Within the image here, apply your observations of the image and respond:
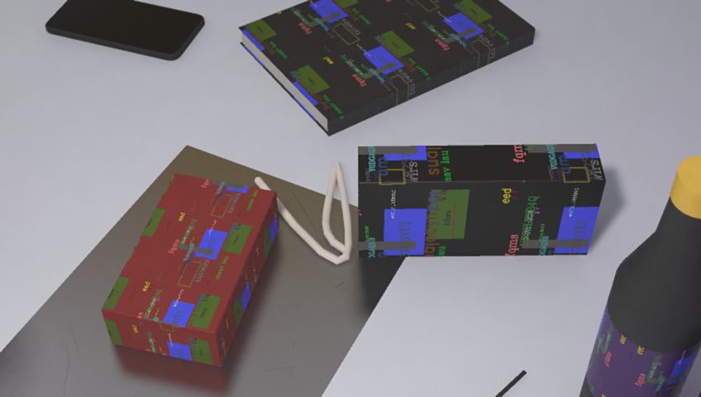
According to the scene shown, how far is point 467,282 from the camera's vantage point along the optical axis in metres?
0.753

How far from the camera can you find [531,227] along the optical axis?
745 mm

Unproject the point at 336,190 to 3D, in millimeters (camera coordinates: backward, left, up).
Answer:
(-822, 12, 7)

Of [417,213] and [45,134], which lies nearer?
[417,213]

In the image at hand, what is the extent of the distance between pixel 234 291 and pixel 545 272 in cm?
24.2

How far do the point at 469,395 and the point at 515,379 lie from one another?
0.114 ft

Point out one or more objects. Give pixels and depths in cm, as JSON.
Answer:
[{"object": "book", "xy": [379, 51], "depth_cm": 92.0}, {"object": "box", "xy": [478, 199], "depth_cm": 72.3}]

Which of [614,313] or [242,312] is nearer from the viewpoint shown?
[614,313]

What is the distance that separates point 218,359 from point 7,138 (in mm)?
322

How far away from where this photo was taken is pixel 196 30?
966 millimetres

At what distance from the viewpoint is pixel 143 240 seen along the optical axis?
72.9 cm

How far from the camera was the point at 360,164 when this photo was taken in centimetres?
72.2

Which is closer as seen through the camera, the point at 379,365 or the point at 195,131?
the point at 379,365

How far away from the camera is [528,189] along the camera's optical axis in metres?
0.716

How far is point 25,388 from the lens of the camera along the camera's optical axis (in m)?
0.690

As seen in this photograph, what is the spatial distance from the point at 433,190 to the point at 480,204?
1.54 inches

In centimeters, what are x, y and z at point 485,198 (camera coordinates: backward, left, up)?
(-72.2, -10.0, 0.0)

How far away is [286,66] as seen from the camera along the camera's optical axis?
90.6 cm
